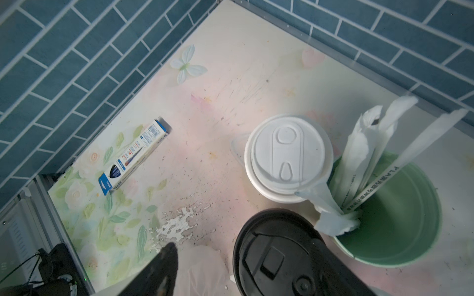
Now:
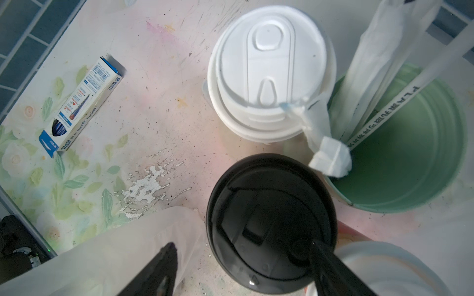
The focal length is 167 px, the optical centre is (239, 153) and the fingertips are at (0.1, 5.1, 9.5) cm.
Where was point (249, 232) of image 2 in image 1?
[265, 268]
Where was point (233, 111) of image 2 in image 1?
[261, 179]
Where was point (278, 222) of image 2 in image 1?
[286, 262]
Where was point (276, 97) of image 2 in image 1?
[292, 175]
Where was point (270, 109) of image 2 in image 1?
[288, 184]
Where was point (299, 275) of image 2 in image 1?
out of view
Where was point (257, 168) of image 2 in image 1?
[273, 219]
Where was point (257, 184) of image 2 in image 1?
[273, 232]
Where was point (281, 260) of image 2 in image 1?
[288, 293]
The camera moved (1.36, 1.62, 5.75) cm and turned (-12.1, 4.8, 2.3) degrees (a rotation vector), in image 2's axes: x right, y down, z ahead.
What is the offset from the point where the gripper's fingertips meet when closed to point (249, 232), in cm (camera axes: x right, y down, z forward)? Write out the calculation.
Same point in image 1: (265, 268)
Lens distortion: small
Corrected for the turn = (265, 268) rotated by (12.1, -4.8, -2.3) degrees = (252, 221)
Parallax in y = 221 - 232 = -11 px
Pixels from centre = 221 - 153 = 68 px
Depth = (focal length * move down - pixels from centre * move ahead) / parallax = (167 * 1.62 - 68 * 5.75) / (-11) = (270.54 - 391) / (-11) = -120.46 / (-11) = 11.0 cm
Right of the camera ~ 0.7 cm
Down from the camera ~ 4.8 cm
From the fingertips = (right, down, depth) - fingertips = (0.7, 4.8, 11.0) - (0.1, 5.1, 9.5) = (0.6, -0.3, 1.5) cm
Between the fingers? maybe
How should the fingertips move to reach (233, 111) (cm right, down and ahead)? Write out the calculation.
Same point in image 1: (261, 179)
Lens distortion: small, but non-square pixels can throw off triangulation
Depth ~ 11.1 cm
Right of the camera ~ -0.4 cm
Down from the camera ~ -2.6 cm
From the fingertips = (right, down, depth) - fingertips = (-0.4, -2.6, 11.1) - (0.1, 5.1, 9.5) = (-0.5, -7.7, 1.6) cm
Between the fingers? no
